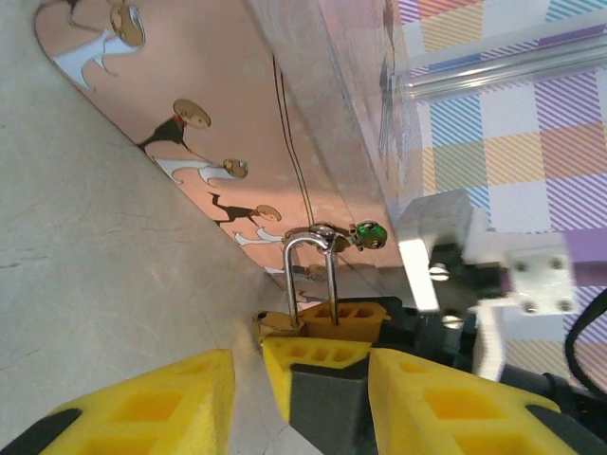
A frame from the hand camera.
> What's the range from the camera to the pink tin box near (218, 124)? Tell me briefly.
The range from the camera to the pink tin box near (218, 124) is 12.5 cm.
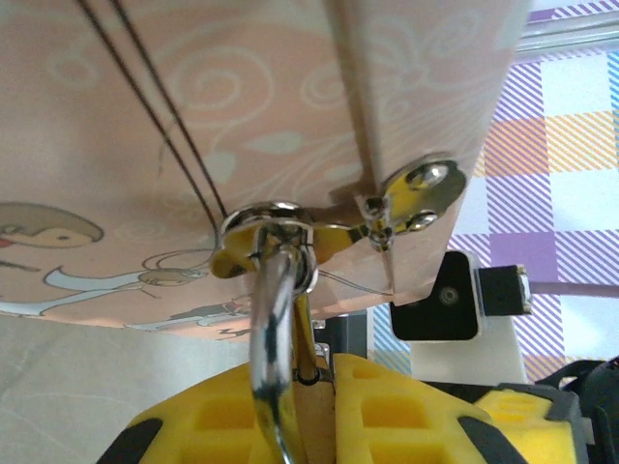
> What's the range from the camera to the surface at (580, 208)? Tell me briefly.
The range from the camera to the surface at (580, 208) is 54.6 cm.
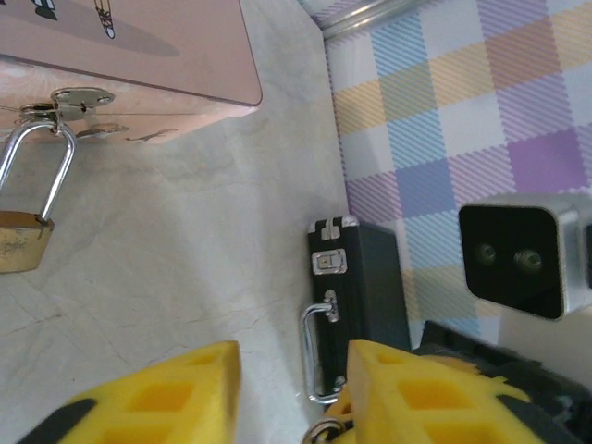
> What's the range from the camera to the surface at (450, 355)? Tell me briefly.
The range from the camera to the surface at (450, 355) is 15.0 cm.
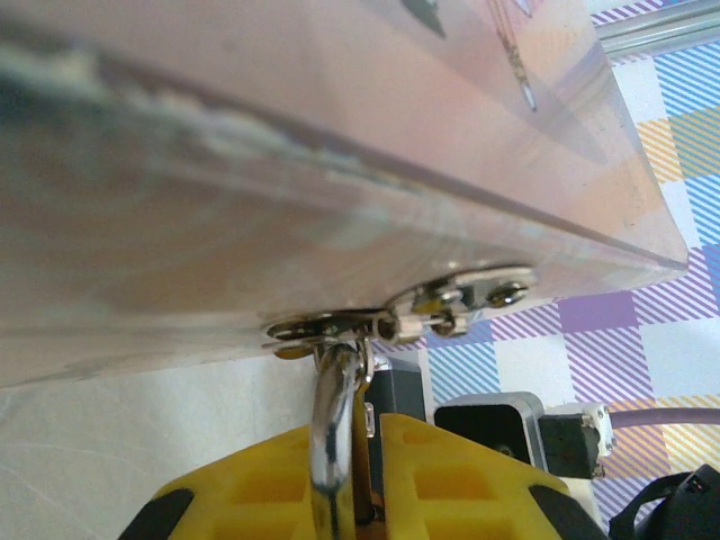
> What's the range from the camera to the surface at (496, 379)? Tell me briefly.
The range from the camera to the surface at (496, 379) is 57.9 cm.
